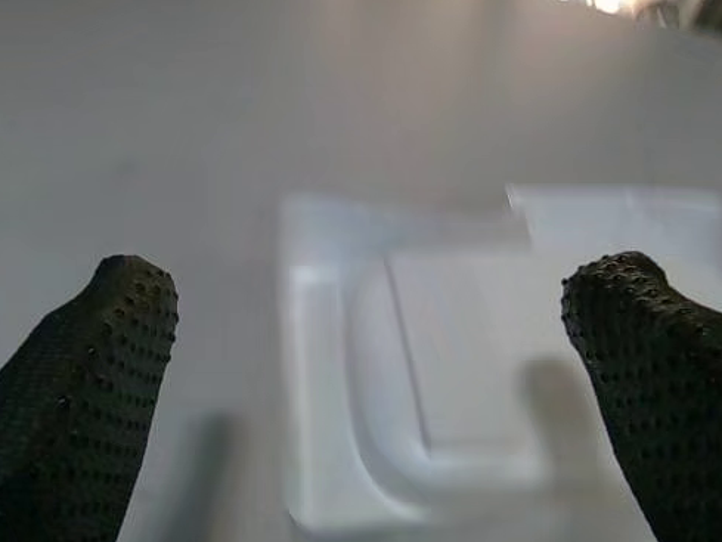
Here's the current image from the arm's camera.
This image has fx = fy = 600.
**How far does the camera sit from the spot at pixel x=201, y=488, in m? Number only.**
0.130

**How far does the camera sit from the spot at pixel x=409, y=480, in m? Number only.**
0.130

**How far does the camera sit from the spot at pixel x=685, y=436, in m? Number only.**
0.075

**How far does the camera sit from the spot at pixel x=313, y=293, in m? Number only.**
0.174

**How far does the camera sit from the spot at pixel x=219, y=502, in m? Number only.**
0.128

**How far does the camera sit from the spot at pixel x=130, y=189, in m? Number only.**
0.212

